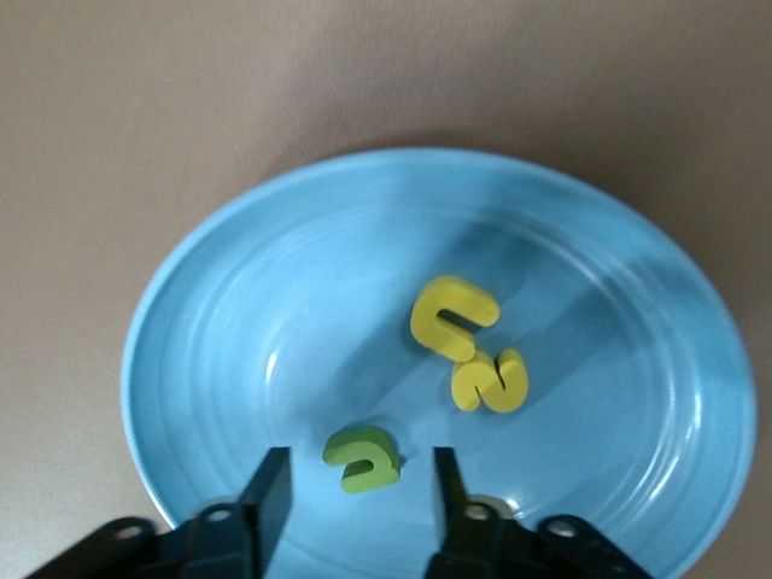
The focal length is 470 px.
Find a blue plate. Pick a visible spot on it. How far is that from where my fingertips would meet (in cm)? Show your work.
Where the fingertips would meet: pixel (360, 471), depth ≈ 16.4 cm
Blue plate: pixel (217, 326), depth ≈ 15.2 cm
Forward = object depth - fingertip depth = 15.2 - 16.4 = -1.2 cm
Right of the fingertips ≈ -4.6 cm
Down from the fingertips ≈ -5.2 cm
Straight-line distance = √(forward² + right² + down²) = √((-1.2)² + (-4.6)² + (-5.2)²) = 7.0 cm
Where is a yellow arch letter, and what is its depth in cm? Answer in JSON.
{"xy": [431, 317], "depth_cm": 13.9}
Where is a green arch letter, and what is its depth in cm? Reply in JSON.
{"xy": [362, 458], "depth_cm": 17.2}
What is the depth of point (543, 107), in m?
0.126
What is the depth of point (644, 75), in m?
0.121
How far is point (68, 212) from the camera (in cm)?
15.3
